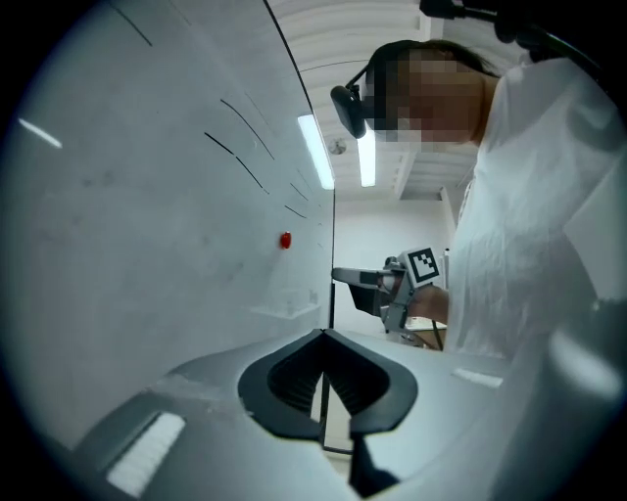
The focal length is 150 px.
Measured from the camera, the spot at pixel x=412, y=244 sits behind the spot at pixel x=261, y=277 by 222.8 cm.
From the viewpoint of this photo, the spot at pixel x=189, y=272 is 10.2 cm away.
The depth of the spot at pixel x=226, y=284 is 14.1 cm.
